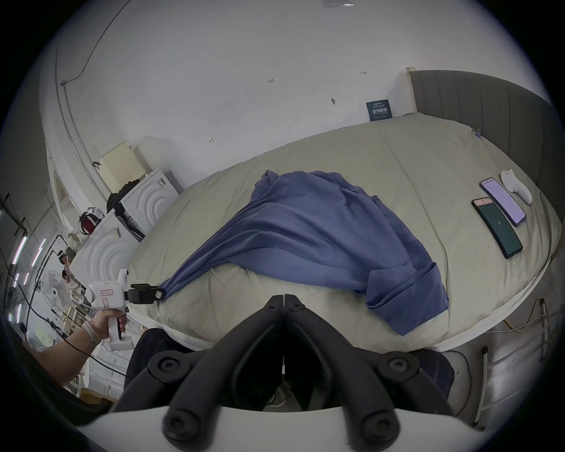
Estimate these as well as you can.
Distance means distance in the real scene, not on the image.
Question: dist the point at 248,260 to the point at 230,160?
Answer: 1181 mm

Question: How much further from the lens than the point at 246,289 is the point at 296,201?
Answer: 129 mm

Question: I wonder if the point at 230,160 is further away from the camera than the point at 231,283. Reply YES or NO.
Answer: YES

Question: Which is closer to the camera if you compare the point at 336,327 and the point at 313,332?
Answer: the point at 313,332

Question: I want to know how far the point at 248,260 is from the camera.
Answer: 358 mm

